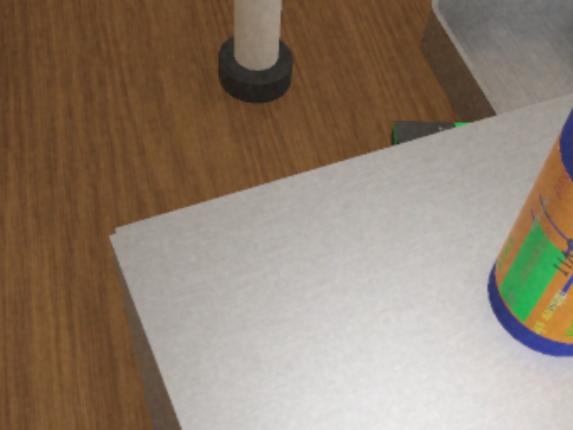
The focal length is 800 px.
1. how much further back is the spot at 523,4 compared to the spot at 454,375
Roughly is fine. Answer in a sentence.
It's 554 mm farther away.
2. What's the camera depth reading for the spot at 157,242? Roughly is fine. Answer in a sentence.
That's 399 mm.
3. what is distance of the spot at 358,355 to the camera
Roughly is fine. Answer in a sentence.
I'd say 369 mm.
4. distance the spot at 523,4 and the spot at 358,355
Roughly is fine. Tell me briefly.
Around 678 mm, point to point.
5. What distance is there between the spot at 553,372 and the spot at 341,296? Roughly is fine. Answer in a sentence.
It's about 107 mm.
